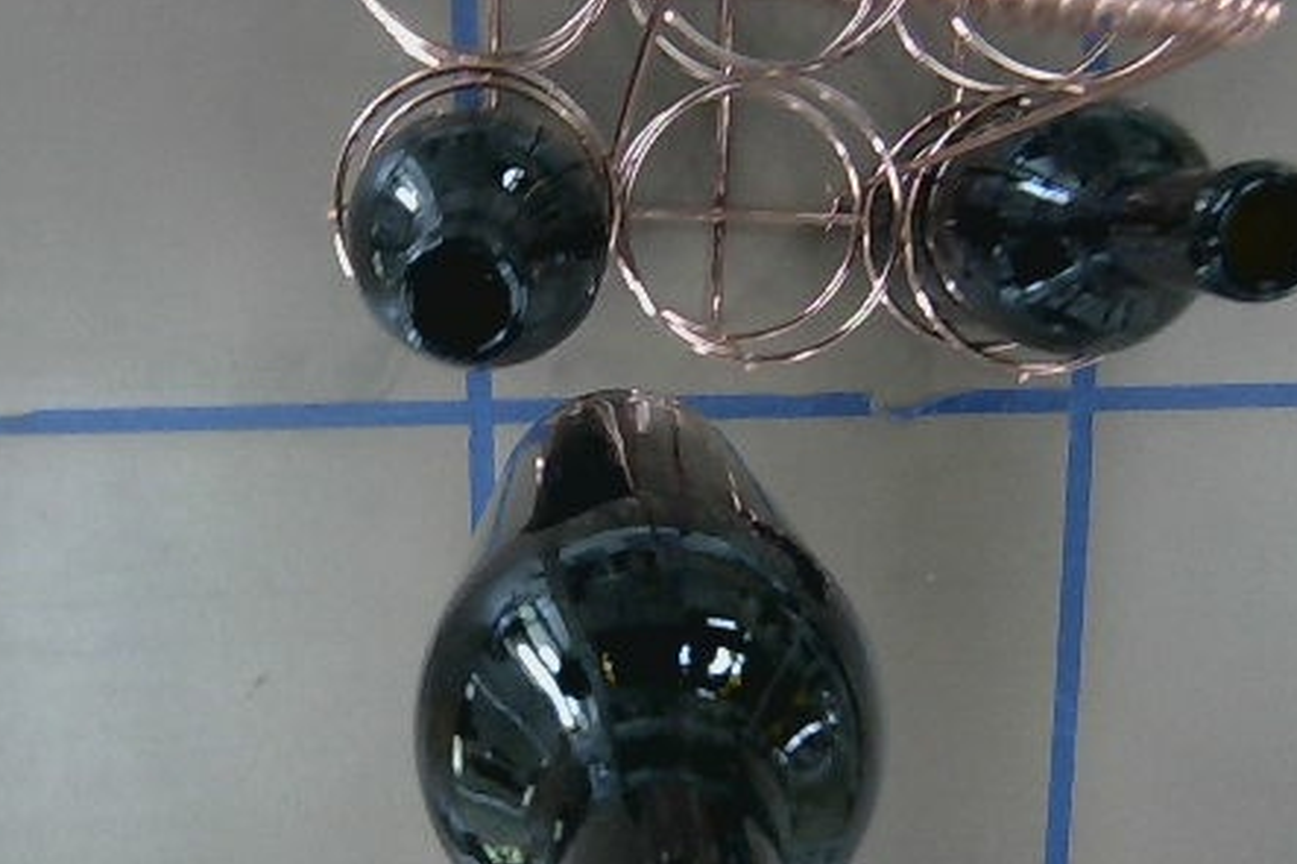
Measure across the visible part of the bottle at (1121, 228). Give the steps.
True span ≈ 6.4 cm
Edge pixels: (1084, 111), (1154, 331)
Span in pixels = √((1154 − 1084)² + (331 − 111)²) = 231 px
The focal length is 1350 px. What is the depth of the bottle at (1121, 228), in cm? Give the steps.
Distance = focal length × true span ÷ span in pixels = 1350 × 6.4 ÷ 231 = 37.4 cm
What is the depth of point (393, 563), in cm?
53.8
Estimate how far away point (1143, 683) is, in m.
0.552
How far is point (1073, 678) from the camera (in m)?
0.551
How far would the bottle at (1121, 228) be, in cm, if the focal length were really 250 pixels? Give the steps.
Distance = focal length × true span ÷ span in pixels = 250 × 6.4 ÷ 231 = 6.9 cm
